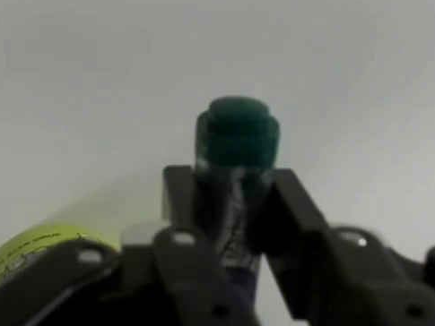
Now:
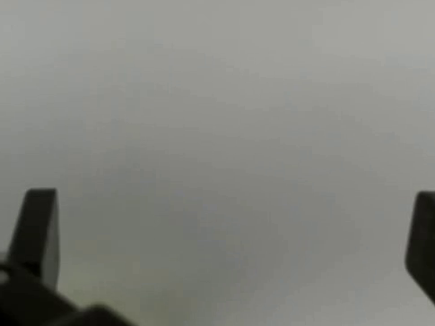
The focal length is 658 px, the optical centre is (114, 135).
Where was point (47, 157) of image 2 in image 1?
[15, 83]
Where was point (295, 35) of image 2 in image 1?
out of view
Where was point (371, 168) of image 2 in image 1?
out of view
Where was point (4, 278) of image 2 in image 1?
on the gripper
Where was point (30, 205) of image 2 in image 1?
on the gripper
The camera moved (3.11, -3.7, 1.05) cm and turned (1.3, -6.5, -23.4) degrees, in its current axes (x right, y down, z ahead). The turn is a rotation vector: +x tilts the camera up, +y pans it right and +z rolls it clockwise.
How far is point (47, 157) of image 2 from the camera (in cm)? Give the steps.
In image 1: (15, 83)
Lens distortion: small
Without the rotation = (15, 83) rotated by (-1.3, 6.5, 23.4) degrees = (114, 78)
Parallax in y = 78 - 157 = -79 px
Pixels from centre = 78 - 135 = -57 px
Depth = (focal length × move down - pixels from centre × move ahead) / parallax = (658 × (-3.7) - (-57) × 1.05) / (-79) = (-2434.6 - (-59.85)) / (-79) = -2374.75 / (-79) = 30.1 cm
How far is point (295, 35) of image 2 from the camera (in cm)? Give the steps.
In image 1: out of view, so can't triangulate
Depth ≈ 30.1 cm
